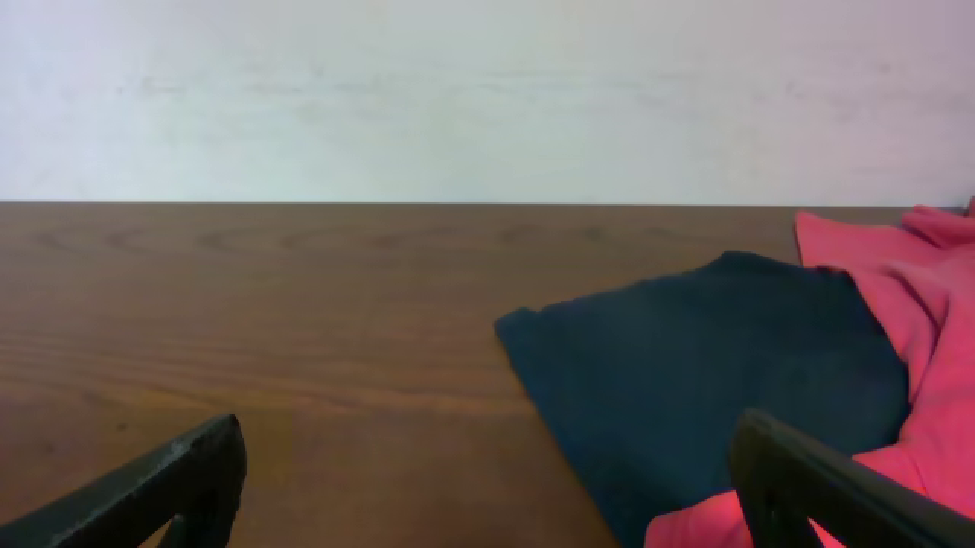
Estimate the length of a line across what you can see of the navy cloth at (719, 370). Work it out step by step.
Real size ~ 22.4 cm
Opposite edges: (554, 438), (867, 310)
Apparent size = sqrt((867 - 554)**2 + (438 - 310)**2) = 338 px
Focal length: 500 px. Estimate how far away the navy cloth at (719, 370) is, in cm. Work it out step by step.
Distance from the camera = focal length * real size / apparent size = 500 * 22.4 / 338 = 33.1 cm
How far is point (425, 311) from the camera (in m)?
0.418
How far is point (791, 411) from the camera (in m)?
0.274
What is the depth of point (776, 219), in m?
0.558
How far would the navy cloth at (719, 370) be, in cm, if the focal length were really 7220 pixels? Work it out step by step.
Distance from the camera = focal length * real size / apparent size = 7220 * 22.4 / 338 = 478.5 cm
